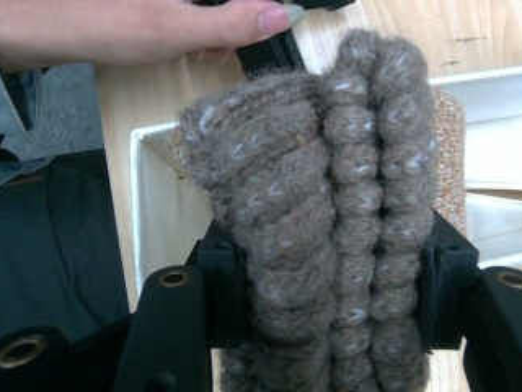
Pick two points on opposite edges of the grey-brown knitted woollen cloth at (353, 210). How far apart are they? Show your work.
Real size ≈ 4.8 cm
Edges: (214, 210), (431, 210)
Size in pixels = 431 - 214 = 217 px
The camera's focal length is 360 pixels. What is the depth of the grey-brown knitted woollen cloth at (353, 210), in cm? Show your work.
Depth = focal length * real size / size in pixels = 360 * 4.8 / 217 = 8.0 cm
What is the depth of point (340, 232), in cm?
7.9
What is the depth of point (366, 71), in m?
0.077
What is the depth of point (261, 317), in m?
0.075
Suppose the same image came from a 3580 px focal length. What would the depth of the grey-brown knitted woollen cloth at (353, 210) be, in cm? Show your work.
Depth = focal length * real size / size in pixels = 3580 * 4.8 / 217 = 79.2 cm
